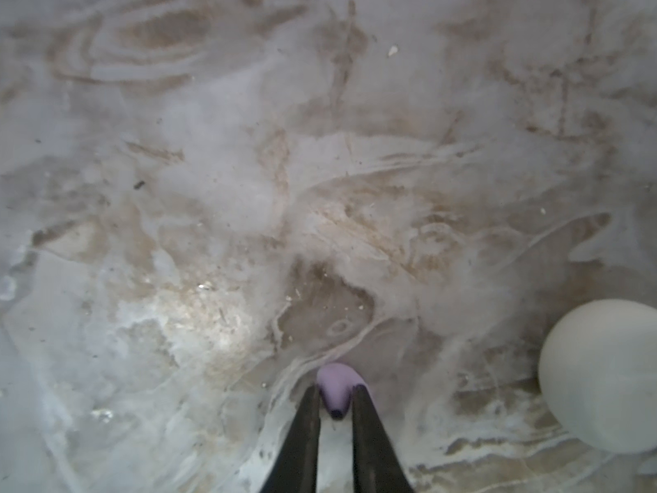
Guess how far the point at [166, 95] is from the lens. I need it in centimetres.
9.2 cm
What's the spatial distance between the point at [478, 401] and the point at [539, 339]? I need it in centimetres.
3.3 cm
does the point at [72, 286] exceed 4.6 cm in distance from the camera
Answer yes or no.
Yes
What's the range from the camera to the point at [134, 223]? I need it in centimetres.
9.6 cm
How far back from the lens is the point at [96, 60]? I need it in centimetres.
9.1 cm
